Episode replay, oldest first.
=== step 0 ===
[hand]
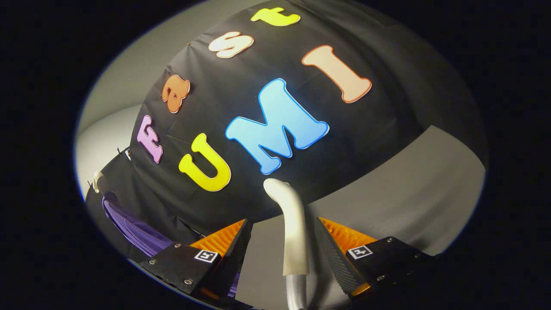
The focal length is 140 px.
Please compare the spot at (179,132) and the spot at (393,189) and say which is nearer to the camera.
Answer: the spot at (393,189)
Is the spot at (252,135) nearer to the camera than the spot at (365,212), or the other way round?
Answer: the spot at (365,212)
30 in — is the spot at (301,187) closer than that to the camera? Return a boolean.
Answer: true
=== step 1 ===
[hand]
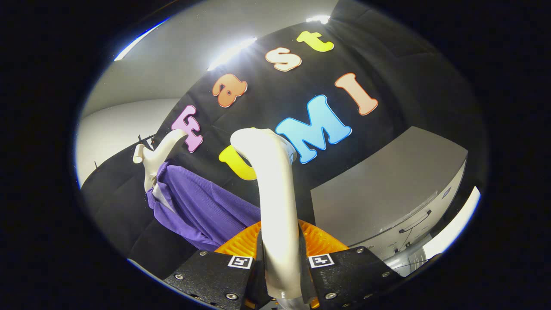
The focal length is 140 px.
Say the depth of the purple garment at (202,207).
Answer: around 10.8 in
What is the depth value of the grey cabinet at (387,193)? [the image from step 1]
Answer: around 10.7 in
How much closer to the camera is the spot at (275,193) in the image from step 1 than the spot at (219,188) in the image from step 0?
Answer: 21.9 in
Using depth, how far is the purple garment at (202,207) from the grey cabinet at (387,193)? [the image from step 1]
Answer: around 17.8 in
